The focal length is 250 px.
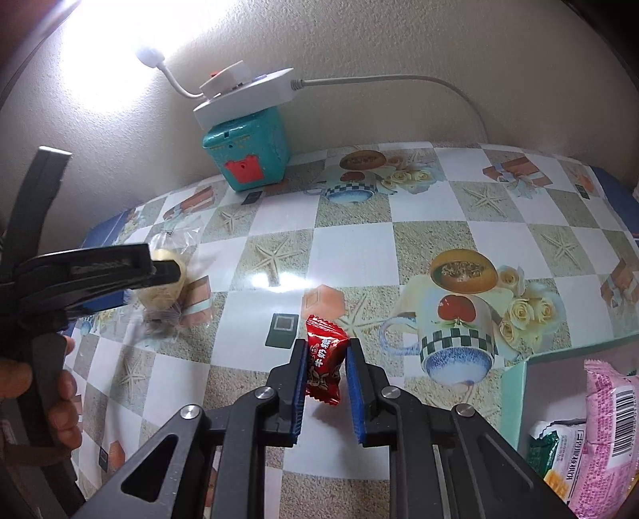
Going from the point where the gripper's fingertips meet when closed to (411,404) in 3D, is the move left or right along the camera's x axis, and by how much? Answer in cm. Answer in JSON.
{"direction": "right", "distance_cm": 2.7}

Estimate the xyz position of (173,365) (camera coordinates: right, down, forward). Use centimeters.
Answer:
(-12.2, 6.9, 16.5)

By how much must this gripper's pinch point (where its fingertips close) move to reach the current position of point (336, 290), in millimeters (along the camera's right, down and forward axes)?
(8, -30, 42)

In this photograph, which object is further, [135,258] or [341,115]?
[341,115]

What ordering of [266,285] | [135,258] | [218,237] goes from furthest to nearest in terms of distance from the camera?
[218,237], [266,285], [135,258]

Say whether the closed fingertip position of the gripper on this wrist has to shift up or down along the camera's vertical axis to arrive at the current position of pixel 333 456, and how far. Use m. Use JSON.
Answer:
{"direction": "down", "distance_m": 0.062}

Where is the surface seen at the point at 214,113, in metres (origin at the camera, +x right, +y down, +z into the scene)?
(-0.117, -0.180, 0.199)

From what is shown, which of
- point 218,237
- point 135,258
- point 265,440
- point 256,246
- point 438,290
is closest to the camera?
point 265,440

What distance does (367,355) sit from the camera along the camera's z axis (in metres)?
0.142

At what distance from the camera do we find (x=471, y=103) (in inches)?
8.12

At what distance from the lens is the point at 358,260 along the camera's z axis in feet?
0.598

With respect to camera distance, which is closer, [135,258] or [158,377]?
[135,258]

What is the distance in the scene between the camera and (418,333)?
0.464 feet

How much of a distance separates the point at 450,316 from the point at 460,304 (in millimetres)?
12

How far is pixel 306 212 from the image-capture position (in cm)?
22.6

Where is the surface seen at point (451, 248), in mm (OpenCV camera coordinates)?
(98, -25, 170)

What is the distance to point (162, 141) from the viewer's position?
0.276 m

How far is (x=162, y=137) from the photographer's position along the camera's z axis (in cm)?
27.0

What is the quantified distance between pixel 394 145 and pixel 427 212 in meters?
0.126

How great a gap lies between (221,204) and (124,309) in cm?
17.8

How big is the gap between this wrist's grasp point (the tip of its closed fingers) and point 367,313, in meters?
0.042

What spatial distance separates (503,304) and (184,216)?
361 millimetres

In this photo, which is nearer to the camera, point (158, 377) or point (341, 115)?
point (158, 377)

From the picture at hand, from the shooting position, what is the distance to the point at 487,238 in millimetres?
167

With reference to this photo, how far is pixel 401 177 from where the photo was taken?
9.02 inches

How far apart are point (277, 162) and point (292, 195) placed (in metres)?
0.049

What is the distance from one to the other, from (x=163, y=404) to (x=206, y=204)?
24.6 centimetres
